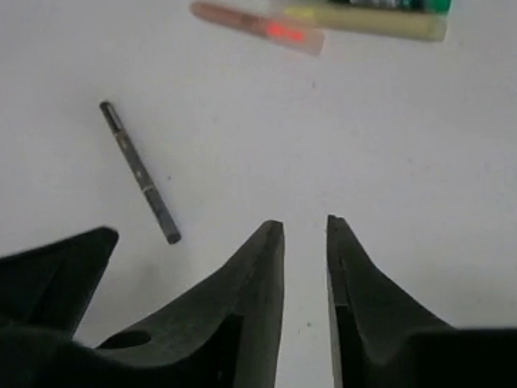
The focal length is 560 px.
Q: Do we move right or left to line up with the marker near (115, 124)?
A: Left.
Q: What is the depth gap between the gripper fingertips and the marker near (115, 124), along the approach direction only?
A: About 23.3 centimetres.
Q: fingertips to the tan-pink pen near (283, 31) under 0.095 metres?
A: No.
